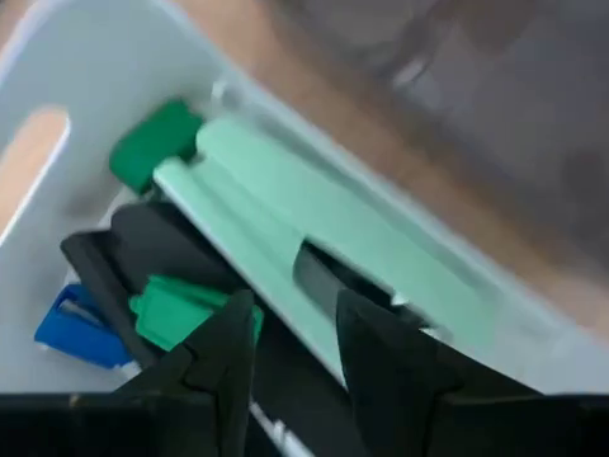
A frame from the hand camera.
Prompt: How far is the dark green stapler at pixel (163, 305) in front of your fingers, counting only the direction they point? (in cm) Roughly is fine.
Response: 2

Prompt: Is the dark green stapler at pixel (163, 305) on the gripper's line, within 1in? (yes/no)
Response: No

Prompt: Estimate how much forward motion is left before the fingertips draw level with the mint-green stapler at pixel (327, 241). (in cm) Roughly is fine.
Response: 2

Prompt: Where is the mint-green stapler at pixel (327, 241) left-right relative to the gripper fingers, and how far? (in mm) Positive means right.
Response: 12

